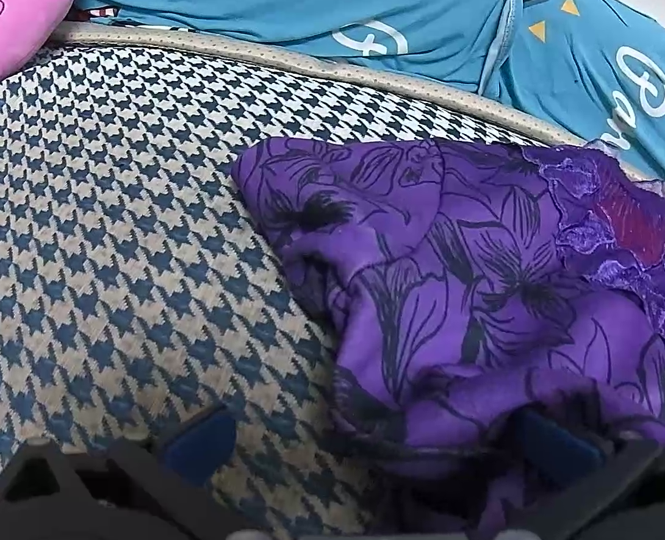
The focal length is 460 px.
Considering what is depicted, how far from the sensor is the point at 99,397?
0.19 meters

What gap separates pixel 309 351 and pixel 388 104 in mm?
260

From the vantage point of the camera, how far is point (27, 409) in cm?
17.5

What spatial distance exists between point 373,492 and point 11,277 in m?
0.23

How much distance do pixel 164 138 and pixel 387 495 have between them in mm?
285

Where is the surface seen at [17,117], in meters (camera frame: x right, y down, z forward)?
(-0.279, -0.137, 0.313)

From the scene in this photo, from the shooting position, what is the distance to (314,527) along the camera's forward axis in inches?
6.64

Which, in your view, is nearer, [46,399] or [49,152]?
[46,399]

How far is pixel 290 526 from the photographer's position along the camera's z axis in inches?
6.59

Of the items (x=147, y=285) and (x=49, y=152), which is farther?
(x=49, y=152)

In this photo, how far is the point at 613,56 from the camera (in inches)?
14.43

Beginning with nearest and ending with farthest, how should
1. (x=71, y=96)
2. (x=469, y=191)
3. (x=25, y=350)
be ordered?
(x=25, y=350)
(x=469, y=191)
(x=71, y=96)

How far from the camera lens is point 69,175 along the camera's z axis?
28.1cm

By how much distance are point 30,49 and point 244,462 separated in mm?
423

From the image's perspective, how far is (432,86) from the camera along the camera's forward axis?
1.355 feet

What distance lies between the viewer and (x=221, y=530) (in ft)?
0.21

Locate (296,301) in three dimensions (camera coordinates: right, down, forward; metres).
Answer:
(-0.020, 0.017, 0.246)
